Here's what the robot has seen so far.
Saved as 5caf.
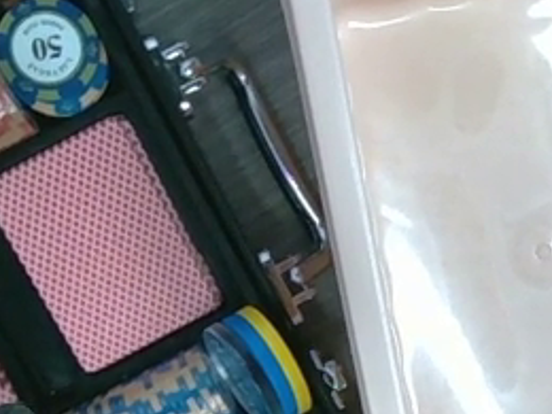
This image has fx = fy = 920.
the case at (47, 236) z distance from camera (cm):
38.7
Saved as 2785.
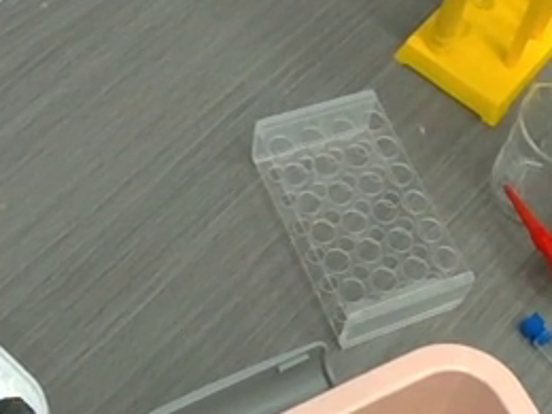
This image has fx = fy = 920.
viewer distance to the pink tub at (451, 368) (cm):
34.2
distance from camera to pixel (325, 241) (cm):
51.4
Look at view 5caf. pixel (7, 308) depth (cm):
39.4
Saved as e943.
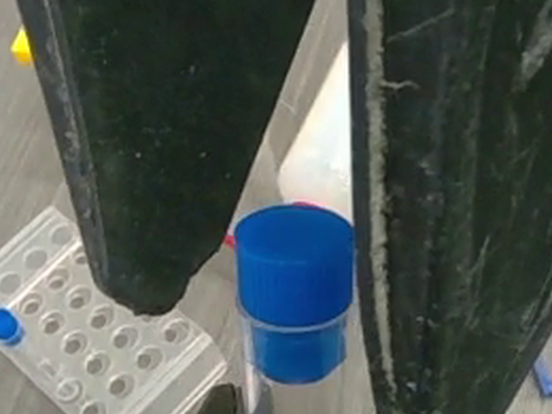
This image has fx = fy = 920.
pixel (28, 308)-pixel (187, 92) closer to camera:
pixel (187, 92)
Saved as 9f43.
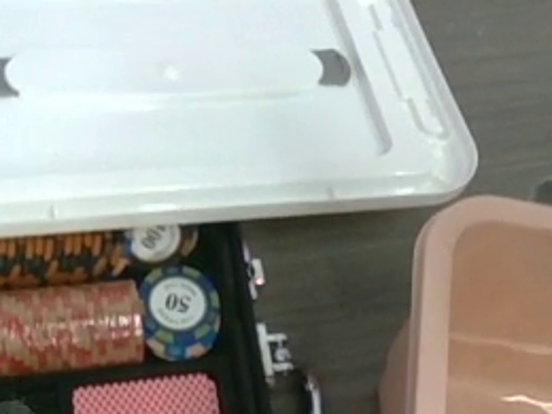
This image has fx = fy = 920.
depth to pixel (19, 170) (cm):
45.1
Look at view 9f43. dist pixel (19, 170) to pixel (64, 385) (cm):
10.6
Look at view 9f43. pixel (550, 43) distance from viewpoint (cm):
60.6
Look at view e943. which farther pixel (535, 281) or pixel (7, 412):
pixel (7, 412)
